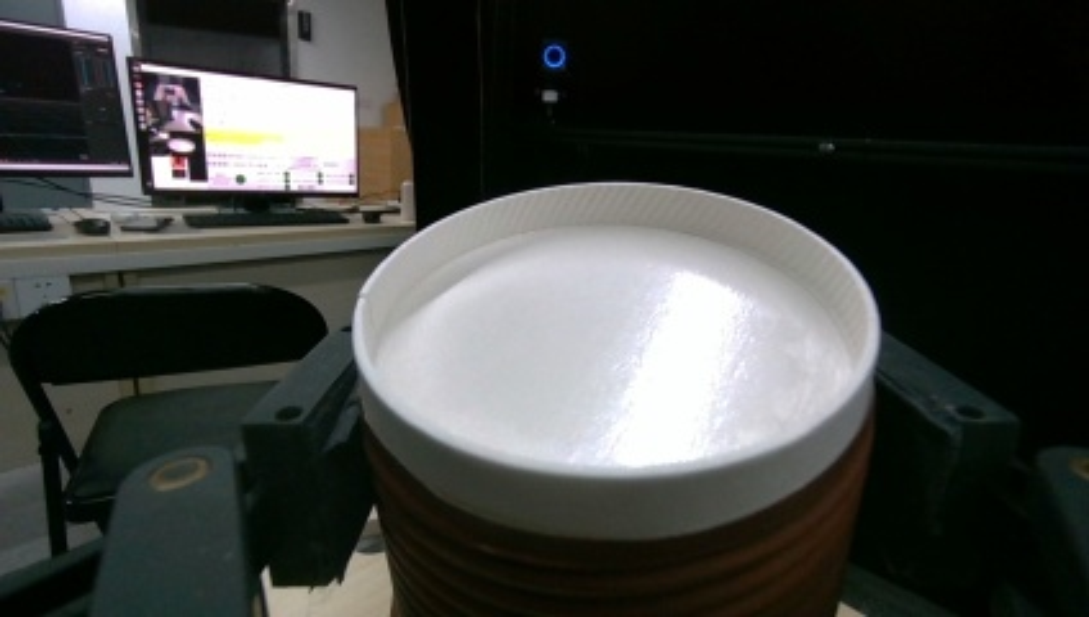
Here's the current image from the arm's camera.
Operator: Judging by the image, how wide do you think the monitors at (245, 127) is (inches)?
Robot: 13.4 inches
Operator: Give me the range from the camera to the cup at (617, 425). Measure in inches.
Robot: 2.7 inches
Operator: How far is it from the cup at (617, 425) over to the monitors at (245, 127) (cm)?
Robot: 188.6 centimeters
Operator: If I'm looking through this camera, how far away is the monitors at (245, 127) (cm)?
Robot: 163.5 centimeters
